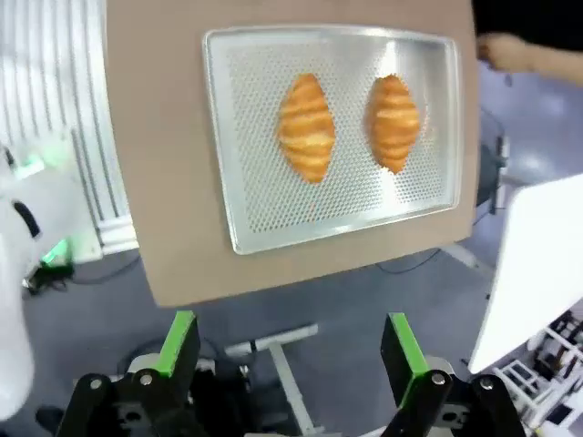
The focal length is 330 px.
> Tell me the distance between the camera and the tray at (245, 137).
41.9cm
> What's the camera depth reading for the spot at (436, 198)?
55.0cm
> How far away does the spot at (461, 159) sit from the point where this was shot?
54.0cm
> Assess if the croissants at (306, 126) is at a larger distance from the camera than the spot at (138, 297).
No
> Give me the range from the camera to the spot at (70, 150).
45.3cm
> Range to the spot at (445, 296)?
201.1cm
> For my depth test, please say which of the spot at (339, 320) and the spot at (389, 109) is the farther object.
The spot at (339, 320)
